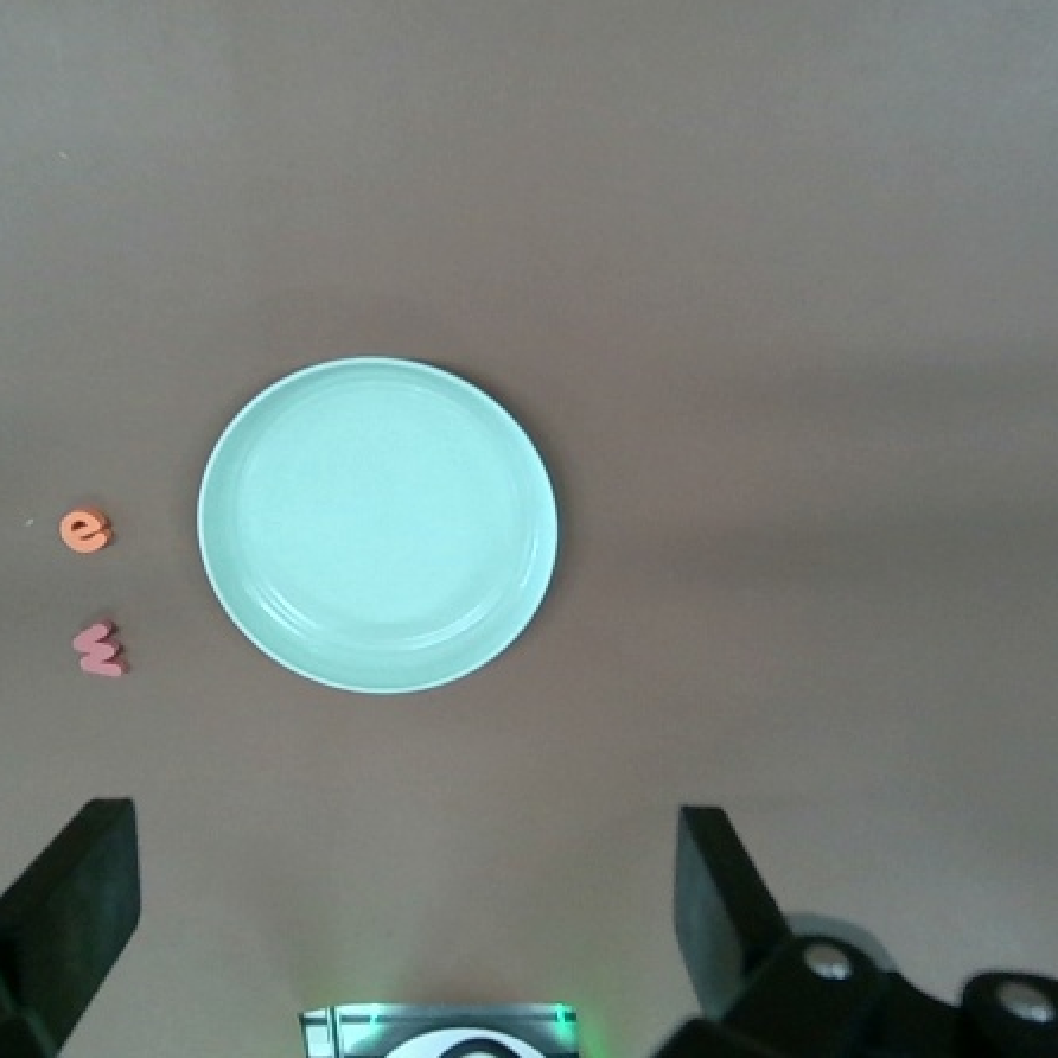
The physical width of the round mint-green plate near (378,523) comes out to 19.8 cm.
